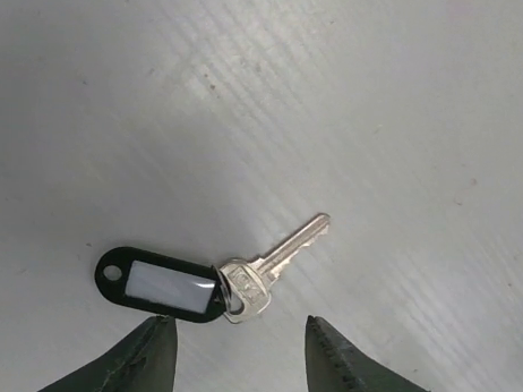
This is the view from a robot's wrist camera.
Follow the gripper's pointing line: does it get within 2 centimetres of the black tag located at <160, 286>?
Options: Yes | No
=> No
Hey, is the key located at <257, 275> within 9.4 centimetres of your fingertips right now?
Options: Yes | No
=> Yes
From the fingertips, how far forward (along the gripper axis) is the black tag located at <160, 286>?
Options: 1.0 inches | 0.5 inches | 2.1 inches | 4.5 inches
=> 1.0 inches
